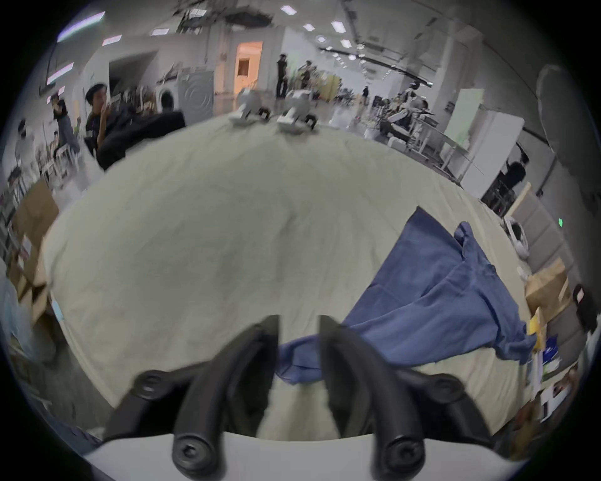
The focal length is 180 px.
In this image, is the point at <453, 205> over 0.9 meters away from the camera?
No
